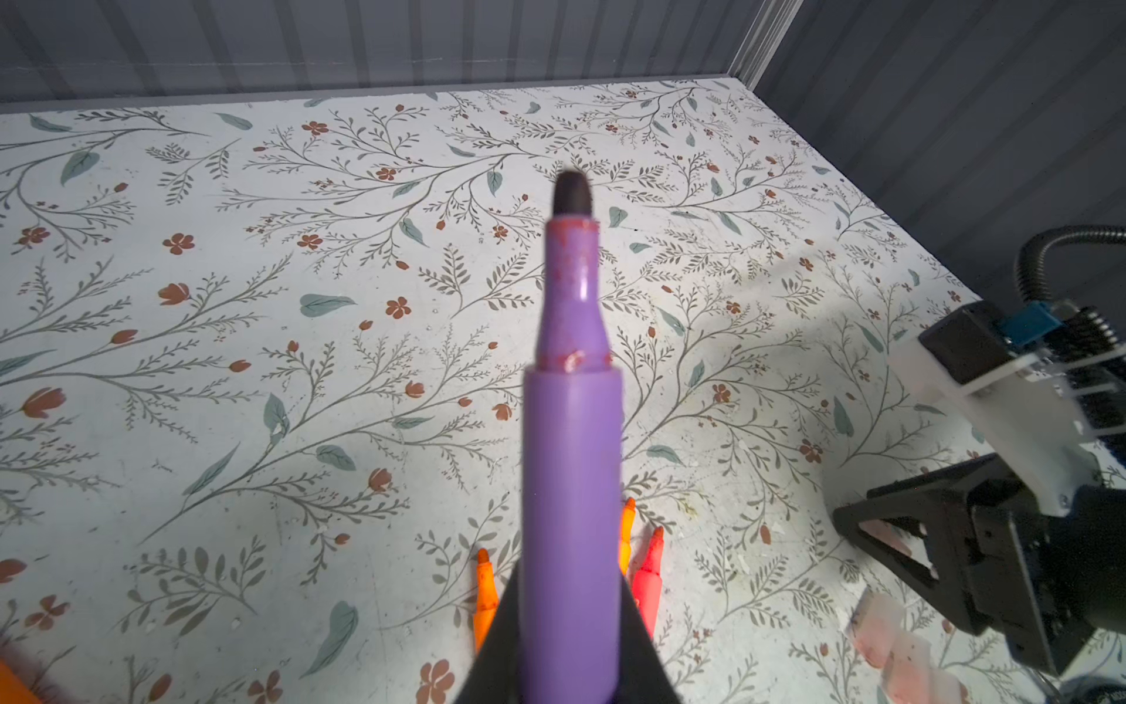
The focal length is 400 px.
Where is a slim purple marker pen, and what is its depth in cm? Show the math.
Location: (572, 382)
Endpoints: (522, 437), (619, 438)
Size in pixels = sqrt((619 - 522)^2 + (438 - 437)^2) = 97 px
Actual size: about 1.4 cm
Depth = focal length * actual size / size in pixels = 400 * 1.4 / 97 = 5.8 cm
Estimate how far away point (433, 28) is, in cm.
41.0
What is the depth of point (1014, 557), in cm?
17.1
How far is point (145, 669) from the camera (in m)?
0.161
